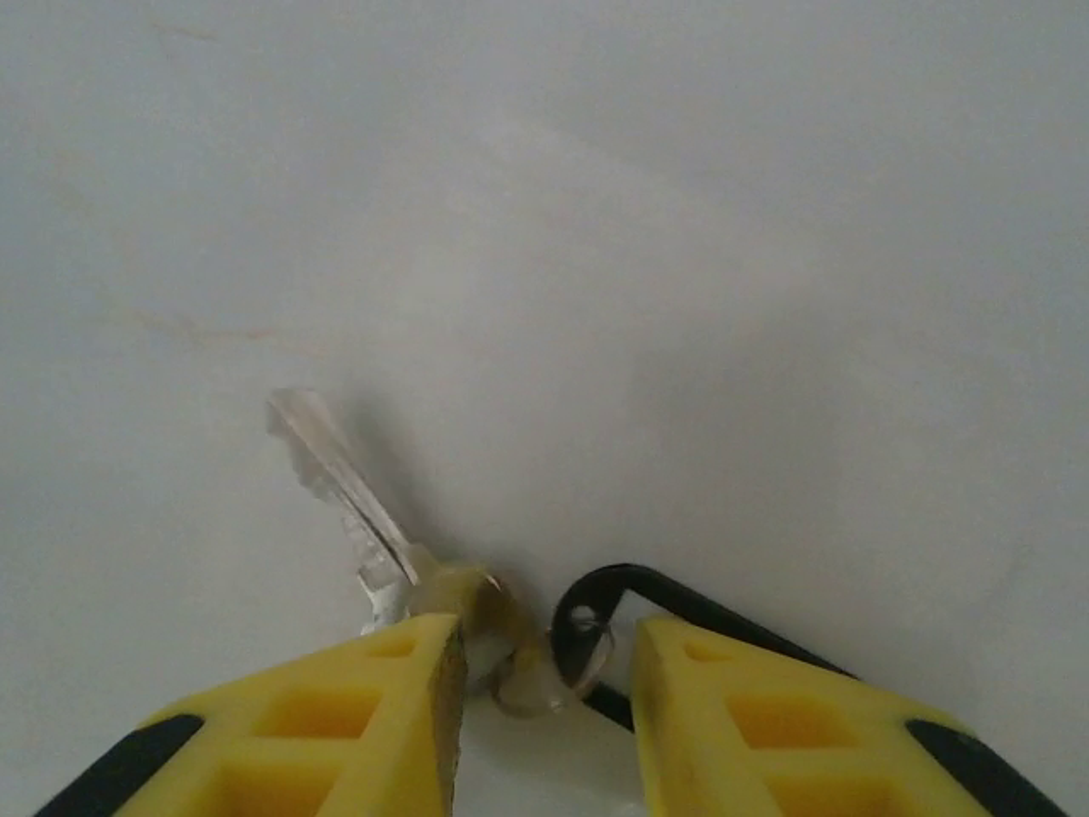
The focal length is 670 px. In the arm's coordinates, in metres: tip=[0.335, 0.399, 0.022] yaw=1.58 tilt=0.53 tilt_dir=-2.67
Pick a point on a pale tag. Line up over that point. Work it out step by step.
Pale tag: at (502, 639)
Where the gripper would land: (555, 641)
Offset right in the picture: about -0.008 m
Offset up in the picture: about 0.000 m
Picture right, in the arm's axes = (cos(yaw), sin(yaw)) = (cos(1.58), sin(1.58)) = (-0.009, 1.000)
Picture up, in the arm's axes = (-sin(yaw), cos(yaw)) = (-1.000, -0.009)
Move = offset right * picture right + offset up * picture up = -0.008 * (-0.009, 1.000) + 0.000 * (-1.000, -0.009) = (0.000, -0.008) m
Target = tip + move = (0.335, 0.399) + (0.000, -0.008) = (0.335, 0.391) m
Length of the move = sqrt(0.000^2 + (-0.008)^2) = 0.008 m
Lined up already (within 0.02 m)? 0.008 < 0.02, so yes
